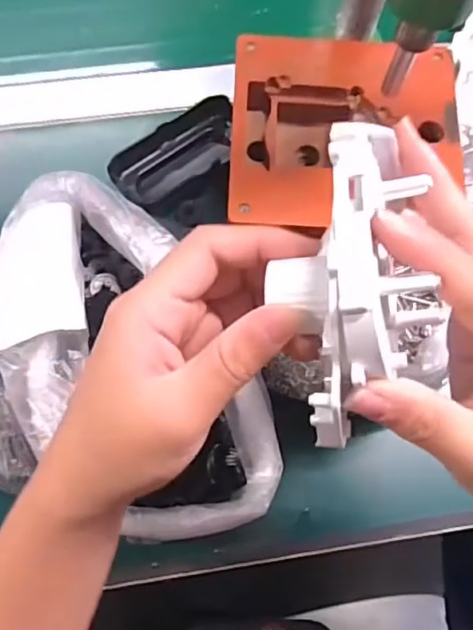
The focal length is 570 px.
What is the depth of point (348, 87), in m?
0.382
